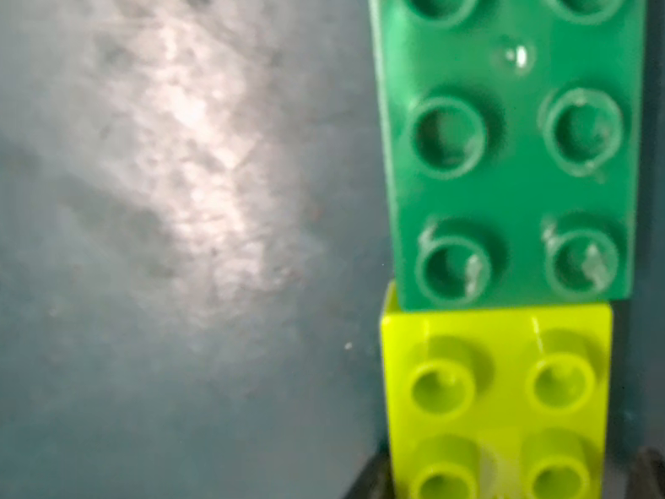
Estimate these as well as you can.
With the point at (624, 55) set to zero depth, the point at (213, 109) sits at 2.8 cm.
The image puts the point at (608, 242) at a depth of 6.7 cm.
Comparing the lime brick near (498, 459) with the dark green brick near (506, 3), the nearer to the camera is the dark green brick.
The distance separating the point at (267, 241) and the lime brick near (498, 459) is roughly 4.8 cm.
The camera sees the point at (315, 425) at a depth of 10.9 cm.
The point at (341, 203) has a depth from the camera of 9.1 cm.
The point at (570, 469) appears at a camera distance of 8.7 cm.
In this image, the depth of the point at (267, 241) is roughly 9.6 cm.
